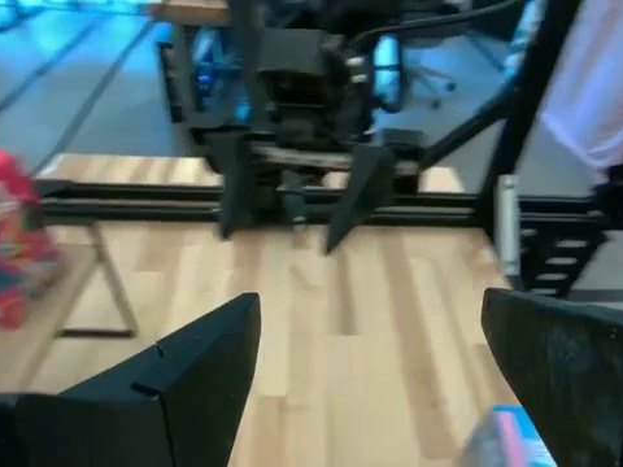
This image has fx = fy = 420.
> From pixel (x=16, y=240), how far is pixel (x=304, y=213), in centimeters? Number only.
41.5
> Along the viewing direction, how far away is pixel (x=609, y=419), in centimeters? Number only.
6.2
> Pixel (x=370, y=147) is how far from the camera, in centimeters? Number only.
28.8
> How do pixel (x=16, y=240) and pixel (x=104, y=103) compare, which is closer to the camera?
pixel (x=16, y=240)
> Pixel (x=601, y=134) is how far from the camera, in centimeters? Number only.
260.3
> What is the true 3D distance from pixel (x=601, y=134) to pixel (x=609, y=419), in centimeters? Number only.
320.0
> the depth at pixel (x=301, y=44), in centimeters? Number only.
27.4
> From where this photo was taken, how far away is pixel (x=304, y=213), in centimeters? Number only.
68.1
